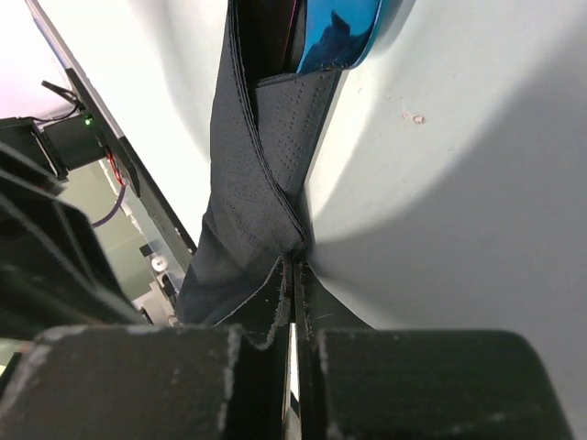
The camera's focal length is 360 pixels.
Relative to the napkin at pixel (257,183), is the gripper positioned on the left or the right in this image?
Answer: right
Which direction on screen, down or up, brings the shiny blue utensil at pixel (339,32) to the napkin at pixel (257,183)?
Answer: down
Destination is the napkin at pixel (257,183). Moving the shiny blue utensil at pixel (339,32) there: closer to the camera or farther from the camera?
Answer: farther
